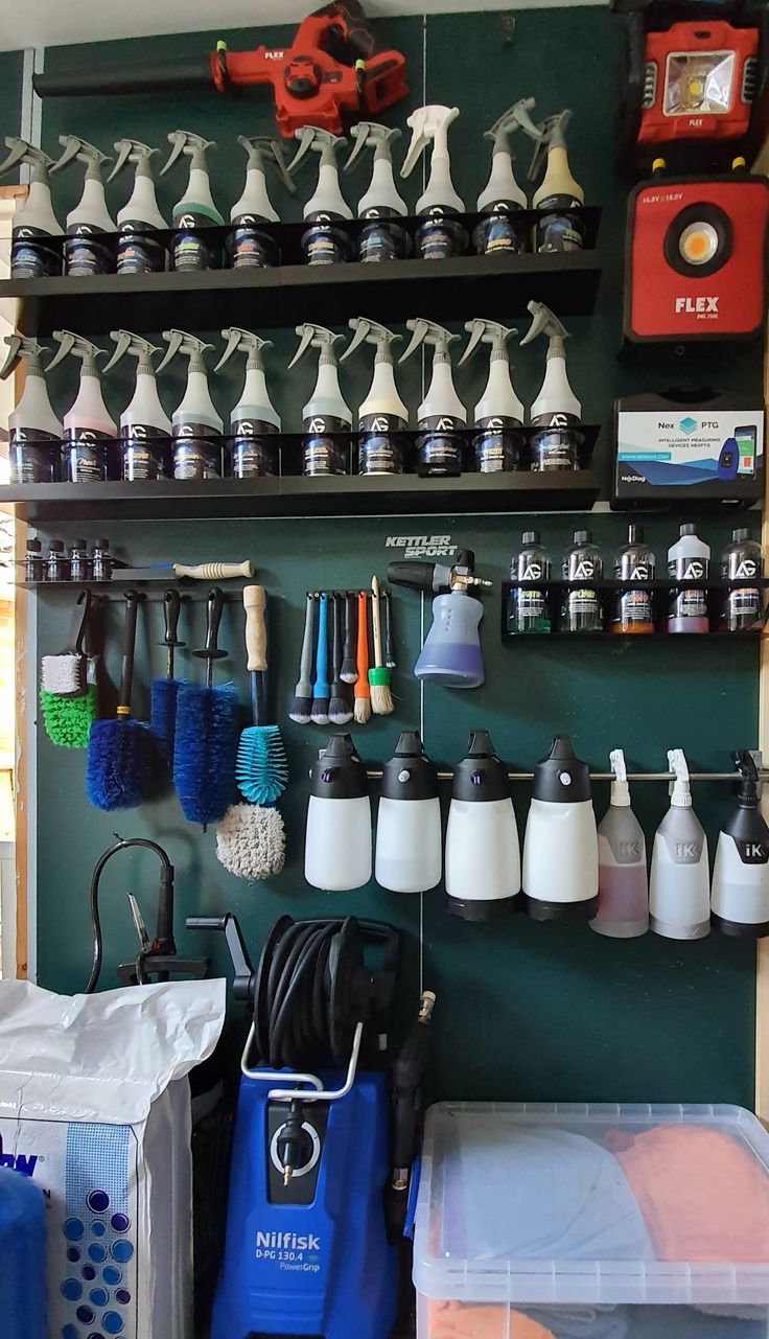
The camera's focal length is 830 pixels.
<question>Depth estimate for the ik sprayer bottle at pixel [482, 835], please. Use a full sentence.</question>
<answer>The z-distance from the camera to the ik sprayer bottle at pixel [482, 835] is 1.35 m.</answer>
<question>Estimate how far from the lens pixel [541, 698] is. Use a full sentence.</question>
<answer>The range from the camera to pixel [541, 698] is 1.51 m.</answer>
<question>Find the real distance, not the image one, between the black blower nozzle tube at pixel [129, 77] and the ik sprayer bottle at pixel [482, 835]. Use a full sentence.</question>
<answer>The distance of the black blower nozzle tube at pixel [129, 77] from the ik sprayer bottle at pixel [482, 835] is about 1.51 m.</answer>
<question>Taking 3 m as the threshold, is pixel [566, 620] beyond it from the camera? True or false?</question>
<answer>False.</answer>
